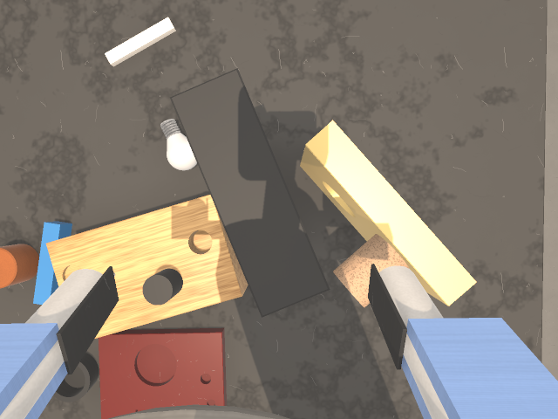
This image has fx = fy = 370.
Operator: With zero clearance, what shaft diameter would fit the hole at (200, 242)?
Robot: Roughly 0.7 inches.
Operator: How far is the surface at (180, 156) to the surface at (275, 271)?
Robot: Roughly 7.3 inches.
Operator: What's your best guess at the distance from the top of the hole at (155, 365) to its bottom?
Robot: Roughly 0.2 inches.
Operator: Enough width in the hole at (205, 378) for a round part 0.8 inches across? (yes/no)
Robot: No.
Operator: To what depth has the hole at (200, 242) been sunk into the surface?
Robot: Roughly 0.6 inches.
